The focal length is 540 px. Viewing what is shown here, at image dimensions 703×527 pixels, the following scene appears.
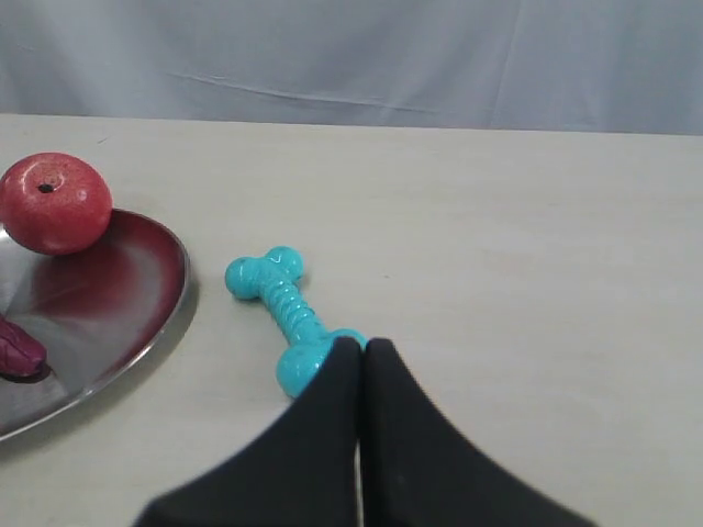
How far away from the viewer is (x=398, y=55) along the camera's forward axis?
0.934 m

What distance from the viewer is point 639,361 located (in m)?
0.354

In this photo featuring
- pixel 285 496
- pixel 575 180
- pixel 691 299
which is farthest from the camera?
pixel 575 180

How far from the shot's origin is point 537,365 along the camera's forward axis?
1.159 ft

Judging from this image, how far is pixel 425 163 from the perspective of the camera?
596 millimetres

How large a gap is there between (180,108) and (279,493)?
101.1 cm

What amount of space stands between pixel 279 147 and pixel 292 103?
1.262ft

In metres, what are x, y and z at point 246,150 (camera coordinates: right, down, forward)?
(-0.120, -0.105, 0.629)

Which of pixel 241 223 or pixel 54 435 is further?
pixel 241 223

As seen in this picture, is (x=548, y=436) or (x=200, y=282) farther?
(x=200, y=282)

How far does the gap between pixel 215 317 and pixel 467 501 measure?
0.354 metres

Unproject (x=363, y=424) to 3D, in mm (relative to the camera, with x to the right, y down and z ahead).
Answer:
(2, 35, 104)

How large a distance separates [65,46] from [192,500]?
1.023m

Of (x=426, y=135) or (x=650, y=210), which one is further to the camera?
(x=426, y=135)

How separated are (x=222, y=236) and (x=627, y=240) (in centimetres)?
35.1

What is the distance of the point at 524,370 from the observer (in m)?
0.350

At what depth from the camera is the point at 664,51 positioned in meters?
0.874

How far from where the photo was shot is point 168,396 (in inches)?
13.31

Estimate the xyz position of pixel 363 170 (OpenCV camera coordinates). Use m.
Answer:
(0.014, -0.077, 0.584)

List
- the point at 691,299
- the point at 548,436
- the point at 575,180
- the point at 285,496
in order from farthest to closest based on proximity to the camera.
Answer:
the point at 575,180 → the point at 691,299 → the point at 548,436 → the point at 285,496

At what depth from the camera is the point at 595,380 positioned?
34.2 centimetres

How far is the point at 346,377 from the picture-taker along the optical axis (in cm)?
9.7

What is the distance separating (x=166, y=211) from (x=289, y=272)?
0.181 meters
